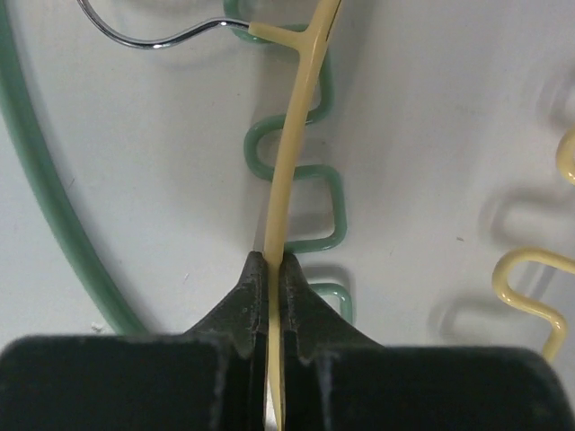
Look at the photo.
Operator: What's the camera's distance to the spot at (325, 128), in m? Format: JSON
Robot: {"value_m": 0.143}
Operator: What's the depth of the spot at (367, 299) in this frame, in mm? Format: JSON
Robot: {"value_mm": 160}
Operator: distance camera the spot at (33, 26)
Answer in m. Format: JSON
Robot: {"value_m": 0.135}
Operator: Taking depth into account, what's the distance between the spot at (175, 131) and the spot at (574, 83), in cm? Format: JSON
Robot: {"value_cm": 14.5}
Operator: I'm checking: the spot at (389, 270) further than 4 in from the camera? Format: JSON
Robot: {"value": true}
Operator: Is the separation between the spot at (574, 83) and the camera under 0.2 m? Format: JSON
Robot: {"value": true}
